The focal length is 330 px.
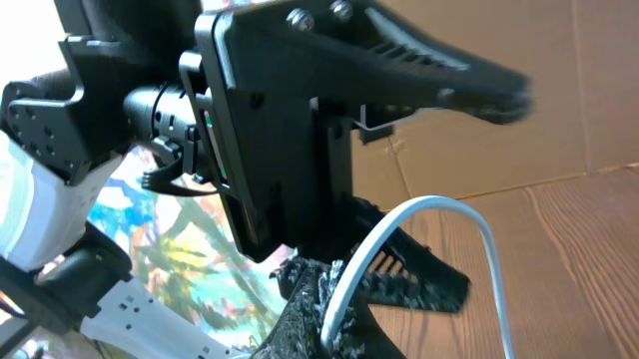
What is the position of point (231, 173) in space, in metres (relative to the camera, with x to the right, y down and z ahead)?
(-0.030, -0.002, 0.115)

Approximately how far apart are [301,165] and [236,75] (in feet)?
0.202

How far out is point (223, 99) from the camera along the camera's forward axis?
0.094 metres

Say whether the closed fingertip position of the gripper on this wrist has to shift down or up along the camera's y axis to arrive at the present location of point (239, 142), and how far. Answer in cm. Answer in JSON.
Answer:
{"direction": "up", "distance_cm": 4.6}

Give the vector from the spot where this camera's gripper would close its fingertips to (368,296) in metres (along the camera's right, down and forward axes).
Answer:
(0.022, 0.014, 0.039)

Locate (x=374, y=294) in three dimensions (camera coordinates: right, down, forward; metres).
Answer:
(0.024, 0.048, 0.134)

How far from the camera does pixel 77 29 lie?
0.158 m

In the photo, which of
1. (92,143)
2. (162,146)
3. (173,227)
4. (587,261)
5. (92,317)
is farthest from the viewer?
(173,227)

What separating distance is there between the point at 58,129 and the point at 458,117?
70.9 cm

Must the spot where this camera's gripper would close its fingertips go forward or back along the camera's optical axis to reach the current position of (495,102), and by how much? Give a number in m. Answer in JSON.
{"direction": "back", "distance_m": 0.022}

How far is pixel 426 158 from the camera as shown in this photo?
77.4 cm

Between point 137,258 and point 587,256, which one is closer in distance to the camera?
point 587,256

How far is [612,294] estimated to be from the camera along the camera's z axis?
0.465 metres

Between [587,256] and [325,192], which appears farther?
[587,256]

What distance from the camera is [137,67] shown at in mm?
164

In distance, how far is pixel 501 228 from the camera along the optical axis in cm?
65.8

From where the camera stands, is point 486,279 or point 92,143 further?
point 486,279

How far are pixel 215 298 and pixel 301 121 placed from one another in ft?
4.274

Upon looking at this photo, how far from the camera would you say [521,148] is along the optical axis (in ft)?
2.314

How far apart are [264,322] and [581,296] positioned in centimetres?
106.9

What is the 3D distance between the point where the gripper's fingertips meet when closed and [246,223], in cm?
5.9

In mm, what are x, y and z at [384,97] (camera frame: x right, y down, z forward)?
(17, -20, 80)

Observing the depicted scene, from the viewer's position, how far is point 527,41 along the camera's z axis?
0.609m

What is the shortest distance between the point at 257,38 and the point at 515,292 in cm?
60.6

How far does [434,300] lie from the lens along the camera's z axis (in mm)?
129

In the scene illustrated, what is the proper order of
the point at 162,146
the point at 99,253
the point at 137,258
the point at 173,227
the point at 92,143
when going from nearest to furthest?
the point at 162,146 < the point at 92,143 < the point at 99,253 < the point at 173,227 < the point at 137,258

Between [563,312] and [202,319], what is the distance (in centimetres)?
128.8
